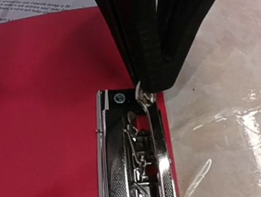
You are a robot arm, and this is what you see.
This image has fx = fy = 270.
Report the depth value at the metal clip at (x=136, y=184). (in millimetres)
That's 108 millimetres.

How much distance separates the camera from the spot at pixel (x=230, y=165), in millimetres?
It's about 113 millimetres away.

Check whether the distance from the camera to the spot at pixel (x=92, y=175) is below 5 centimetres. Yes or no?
No.

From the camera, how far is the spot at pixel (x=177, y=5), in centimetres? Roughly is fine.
11 centimetres, roughly.

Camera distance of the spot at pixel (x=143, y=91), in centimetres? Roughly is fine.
Somewhere near 12 centimetres.

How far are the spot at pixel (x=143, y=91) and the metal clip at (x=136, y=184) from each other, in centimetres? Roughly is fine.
Best guess: 4 centimetres.

